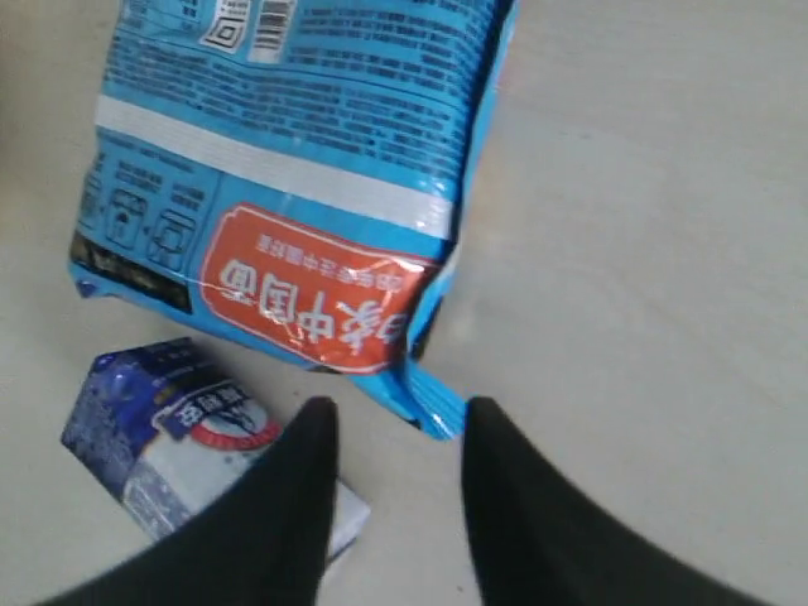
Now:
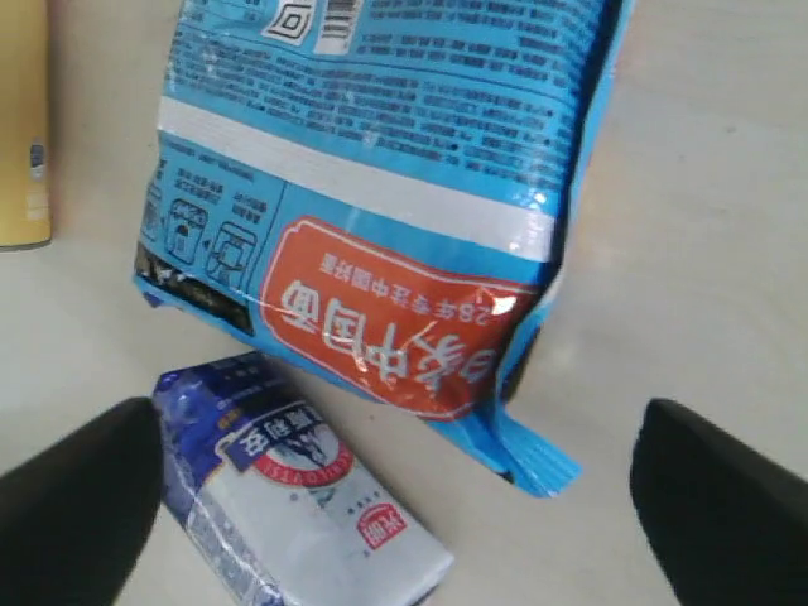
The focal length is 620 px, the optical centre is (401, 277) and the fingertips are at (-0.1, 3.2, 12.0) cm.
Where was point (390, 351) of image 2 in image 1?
[319, 316]
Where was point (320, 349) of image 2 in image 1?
[256, 319]
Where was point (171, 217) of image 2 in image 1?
[111, 206]
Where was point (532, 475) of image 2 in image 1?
[436, 420]
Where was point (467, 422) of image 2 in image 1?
[384, 376]
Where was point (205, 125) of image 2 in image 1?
[144, 122]
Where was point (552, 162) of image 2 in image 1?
[449, 157]
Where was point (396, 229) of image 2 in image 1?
[323, 212]
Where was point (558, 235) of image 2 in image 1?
[455, 217]
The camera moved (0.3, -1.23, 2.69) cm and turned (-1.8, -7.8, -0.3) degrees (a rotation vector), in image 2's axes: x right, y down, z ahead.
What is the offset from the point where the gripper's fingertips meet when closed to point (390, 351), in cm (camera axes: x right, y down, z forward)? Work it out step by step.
In image 1: (319, 316)
Lens distortion: small
Without the rotation = (319, 316) rotated by (1.8, 7.8, 0.3) degrees = (404, 296)
Disparity in y = 296 - 351 = -55 px
Pixels from centre = 296 - 277 = 19 px
Depth = (focal length * move down - pixels from centre * move ahead) / disparity = (620 * (-1.23) - 19 * 2.69) / (-55) = (-762.6 - 51.11) / (-55) = -813.71 / (-55) = 14.8 cm
Right of the camera = (x - centre x) * depth / focal length = (390 - 401) * 14.8 / 620 = -0.3 cm
Down from the camera = (y - centre y) * depth / focal length = (351 - 277) * 14.8 / 620 = 1.8 cm
From the fingertips = (right, down, depth) - fingertips = (-0.3, 1.8, 14.8) - (-0.1, 3.2, 12.0) = (-0.2, -1.4, 2.8) cm
Between the fingers? no
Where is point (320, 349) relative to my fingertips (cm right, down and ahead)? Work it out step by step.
In image 1: (256, 319)
Lens distortion: small
Without the rotation = (256, 319) rotated by (1.8, 7.8, 0.3) degrees = (343, 298)
Disparity in y = 298 - 349 = -51 px
Pixels from centre = 298 - 277 = 21 px
Depth = (focal length * move down - pixels from centre * move ahead) / disparity = (620 * (-1.23) - 21 * 2.69) / (-51) = (-762.6 - 56.49) / (-51) = -819.09 / (-51) = 16.1 cm
Right of the camera = (x - centre x) * depth / focal length = (320 - 401) * 16.1 / 620 = -2.1 cm
Down from the camera = (y - centre y) * depth / focal length = (349 - 277) * 16.1 / 620 = 1.9 cm
From the fingertips = (right, down, depth) - fingertips = (-2.1, 1.9, 16.1) - (-0.1, 3.2, 12.0) = (-2.0, -1.3, 4.1) cm
Between the fingers? no
